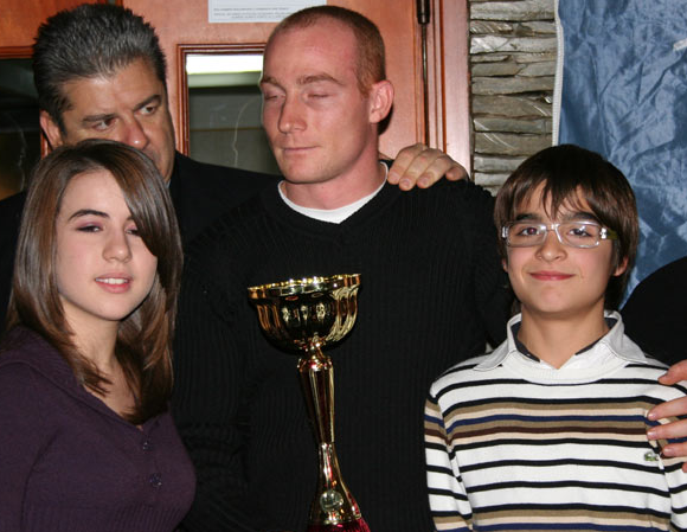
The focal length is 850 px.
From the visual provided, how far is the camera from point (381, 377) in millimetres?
1870

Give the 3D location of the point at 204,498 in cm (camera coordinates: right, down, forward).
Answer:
(-30, 50, 183)

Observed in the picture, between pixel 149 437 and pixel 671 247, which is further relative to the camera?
pixel 671 247

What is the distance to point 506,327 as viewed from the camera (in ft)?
6.44

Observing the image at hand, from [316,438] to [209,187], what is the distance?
0.91m

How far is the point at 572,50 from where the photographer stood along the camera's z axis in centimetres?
274

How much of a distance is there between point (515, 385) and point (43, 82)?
1.40 metres

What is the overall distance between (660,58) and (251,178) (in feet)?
4.50

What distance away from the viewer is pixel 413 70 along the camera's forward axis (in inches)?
111

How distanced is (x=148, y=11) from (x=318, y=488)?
1796mm

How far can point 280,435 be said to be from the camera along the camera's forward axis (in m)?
1.89

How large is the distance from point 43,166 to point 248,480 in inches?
32.5

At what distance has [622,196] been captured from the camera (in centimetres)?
184

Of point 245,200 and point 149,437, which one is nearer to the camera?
point 149,437

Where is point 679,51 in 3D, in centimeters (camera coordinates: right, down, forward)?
(108, -69, 272)

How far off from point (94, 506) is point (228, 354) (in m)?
0.47

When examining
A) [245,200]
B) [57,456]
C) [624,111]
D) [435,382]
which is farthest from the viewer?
[624,111]

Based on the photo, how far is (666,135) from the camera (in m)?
2.75

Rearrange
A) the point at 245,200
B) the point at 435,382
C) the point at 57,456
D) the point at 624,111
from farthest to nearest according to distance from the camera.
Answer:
the point at 624,111
the point at 245,200
the point at 435,382
the point at 57,456

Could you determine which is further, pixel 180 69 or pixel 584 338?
pixel 180 69

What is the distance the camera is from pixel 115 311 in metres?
1.74

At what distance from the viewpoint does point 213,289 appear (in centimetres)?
194

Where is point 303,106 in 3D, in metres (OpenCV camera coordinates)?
(-0.09, -0.36, 1.91)
